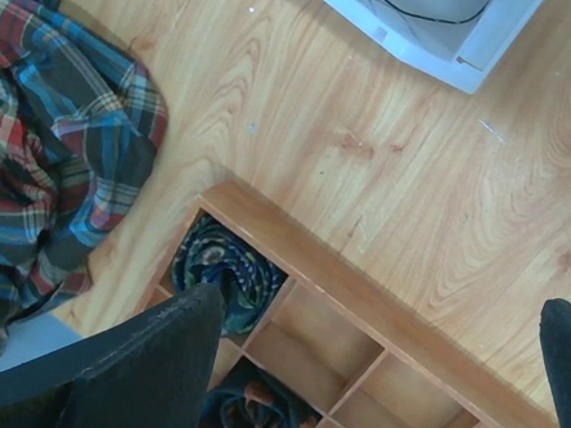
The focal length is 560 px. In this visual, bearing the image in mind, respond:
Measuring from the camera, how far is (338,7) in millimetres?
294

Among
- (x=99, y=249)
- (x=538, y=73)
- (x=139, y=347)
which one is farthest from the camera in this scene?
(x=99, y=249)

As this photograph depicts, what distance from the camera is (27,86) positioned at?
45.4cm

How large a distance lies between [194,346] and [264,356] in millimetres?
315

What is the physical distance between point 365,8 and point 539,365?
28.3cm

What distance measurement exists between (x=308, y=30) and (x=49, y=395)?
34.5cm

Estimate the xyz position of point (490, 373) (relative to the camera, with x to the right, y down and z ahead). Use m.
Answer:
(0.158, 0.123, 0.405)

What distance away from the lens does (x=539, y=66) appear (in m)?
0.328

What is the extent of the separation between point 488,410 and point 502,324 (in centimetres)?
6.3

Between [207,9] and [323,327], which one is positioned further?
[323,327]

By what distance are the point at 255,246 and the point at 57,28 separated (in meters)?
0.215

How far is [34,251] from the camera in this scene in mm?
486

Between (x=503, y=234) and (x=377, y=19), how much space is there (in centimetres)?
17.6

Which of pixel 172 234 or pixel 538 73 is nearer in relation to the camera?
pixel 538 73

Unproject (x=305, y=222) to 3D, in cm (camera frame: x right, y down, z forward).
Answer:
(1.7, 0.7, 43.4)

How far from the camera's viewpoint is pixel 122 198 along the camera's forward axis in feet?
1.477

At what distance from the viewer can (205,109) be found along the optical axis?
1.447ft

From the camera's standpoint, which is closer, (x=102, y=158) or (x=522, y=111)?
(x=522, y=111)

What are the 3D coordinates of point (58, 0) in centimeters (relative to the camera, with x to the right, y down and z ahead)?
(-16.9, -16.2, 46.1)

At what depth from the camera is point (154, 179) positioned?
1.576ft

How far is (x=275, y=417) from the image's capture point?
0.438 meters

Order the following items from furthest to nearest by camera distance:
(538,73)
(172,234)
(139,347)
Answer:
(172,234), (538,73), (139,347)

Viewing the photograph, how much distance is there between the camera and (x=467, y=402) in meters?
0.368
